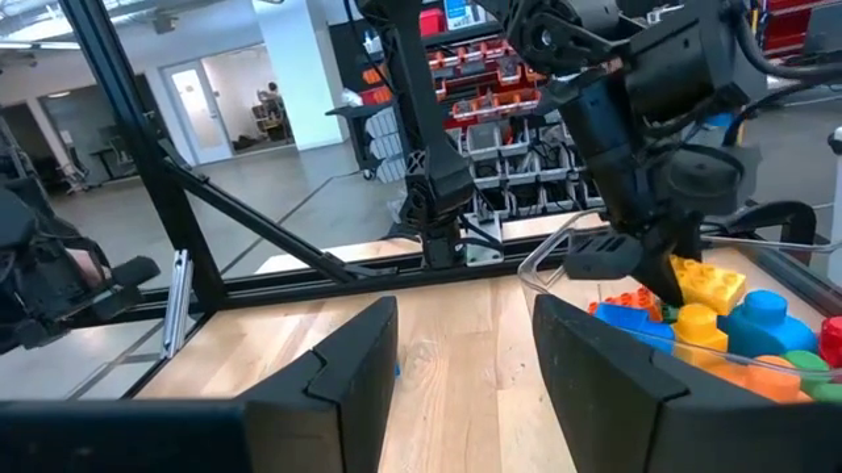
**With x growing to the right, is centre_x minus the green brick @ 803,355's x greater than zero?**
no

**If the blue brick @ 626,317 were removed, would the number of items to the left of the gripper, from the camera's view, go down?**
no

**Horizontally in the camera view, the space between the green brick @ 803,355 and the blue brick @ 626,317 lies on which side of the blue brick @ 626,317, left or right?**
right

